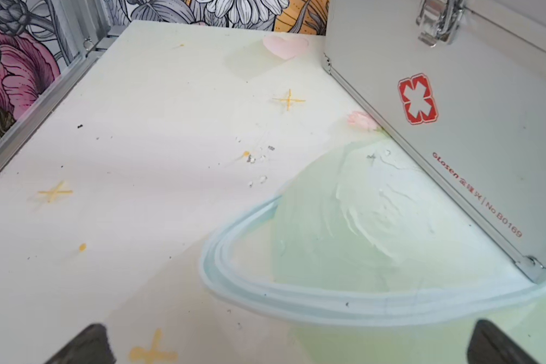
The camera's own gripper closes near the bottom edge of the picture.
- For the fingertips to meet the silver metal case @ 545,77, what sideways, vertical and forward/back shift is required?
- Right by 4.8 inches / up by 1.3 inches / forward by 4.2 inches
